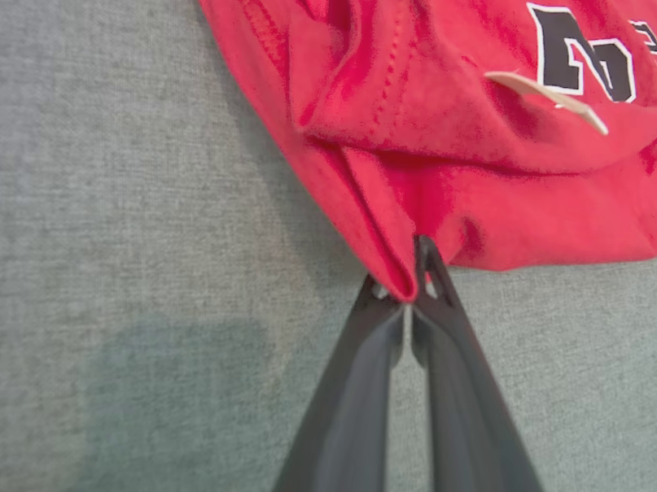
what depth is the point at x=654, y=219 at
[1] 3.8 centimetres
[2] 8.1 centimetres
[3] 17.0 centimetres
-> 3
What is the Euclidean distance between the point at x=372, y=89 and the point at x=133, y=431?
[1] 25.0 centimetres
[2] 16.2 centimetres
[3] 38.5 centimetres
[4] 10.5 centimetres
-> 4
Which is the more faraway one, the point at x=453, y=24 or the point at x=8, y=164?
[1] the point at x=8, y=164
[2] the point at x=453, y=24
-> 2
